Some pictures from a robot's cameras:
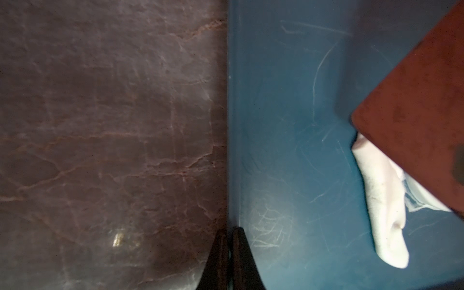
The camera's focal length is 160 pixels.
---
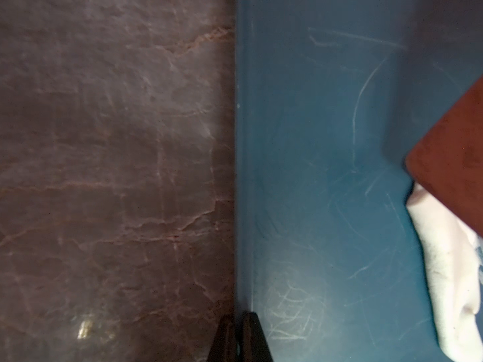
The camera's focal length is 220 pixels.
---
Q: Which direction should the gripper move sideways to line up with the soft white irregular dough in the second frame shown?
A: Right
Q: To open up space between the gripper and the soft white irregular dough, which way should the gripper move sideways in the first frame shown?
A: Left
